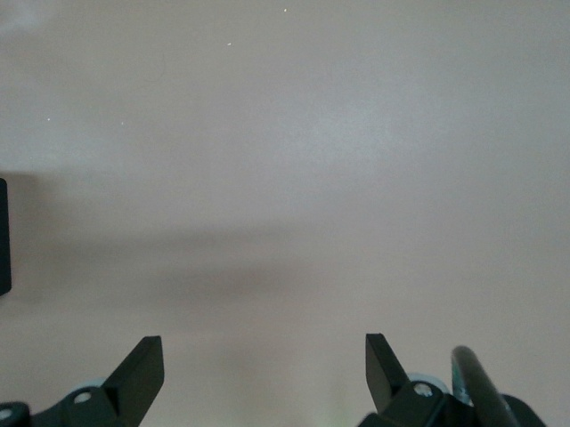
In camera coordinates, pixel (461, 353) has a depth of 4.9 inches.
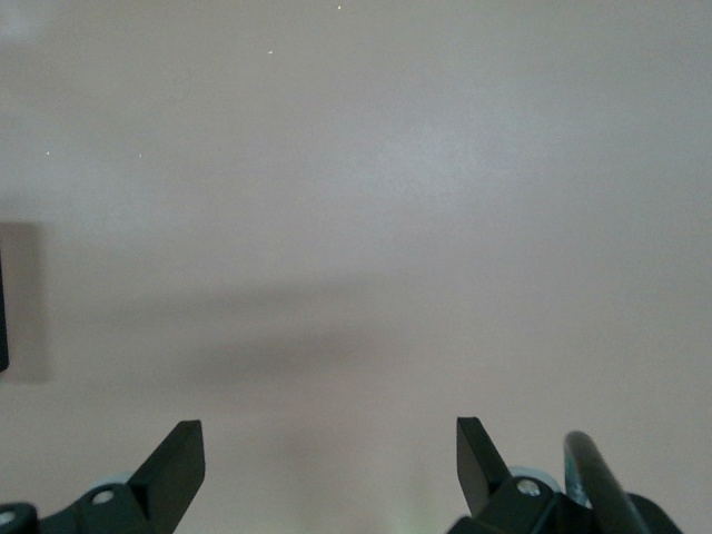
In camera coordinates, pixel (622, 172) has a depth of 23.9 inches.
